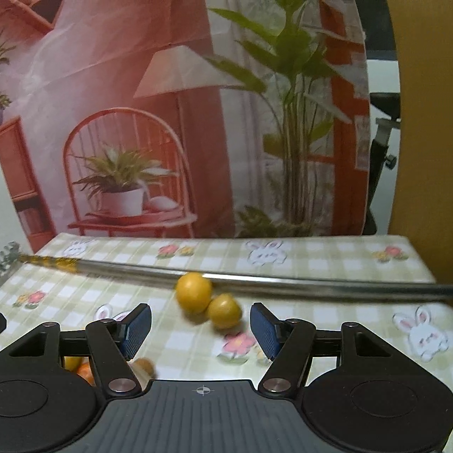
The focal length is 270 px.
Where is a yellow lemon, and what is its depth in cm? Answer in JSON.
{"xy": [193, 290], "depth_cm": 37.0}
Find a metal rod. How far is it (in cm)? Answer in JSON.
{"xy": [287, 287], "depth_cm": 37.4}
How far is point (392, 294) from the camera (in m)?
0.319
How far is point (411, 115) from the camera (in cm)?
34.6
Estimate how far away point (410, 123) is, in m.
0.358
